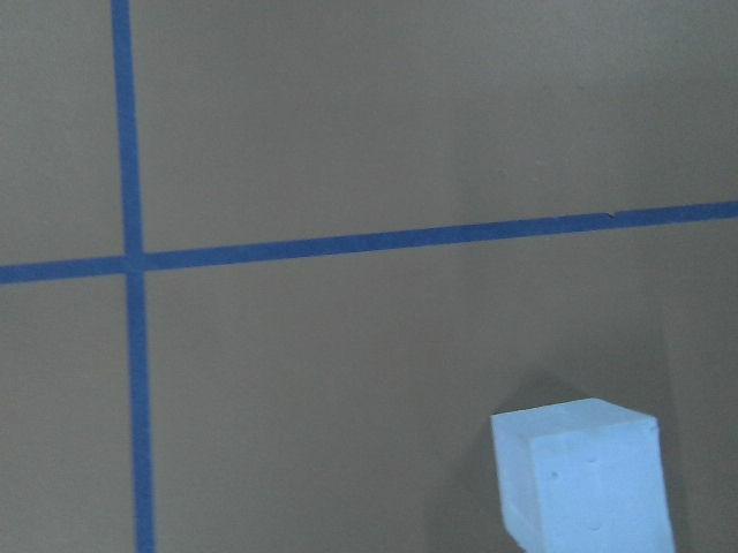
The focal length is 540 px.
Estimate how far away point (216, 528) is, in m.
0.28
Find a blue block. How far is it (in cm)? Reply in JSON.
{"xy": [580, 475], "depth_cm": 23.8}
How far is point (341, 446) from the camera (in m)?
0.29
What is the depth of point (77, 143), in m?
0.29
